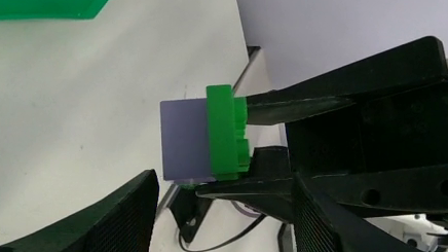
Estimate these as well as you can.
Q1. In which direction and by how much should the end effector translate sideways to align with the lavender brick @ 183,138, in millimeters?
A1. left 15 mm

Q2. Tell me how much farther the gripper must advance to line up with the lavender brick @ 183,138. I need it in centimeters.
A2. 1.1 cm

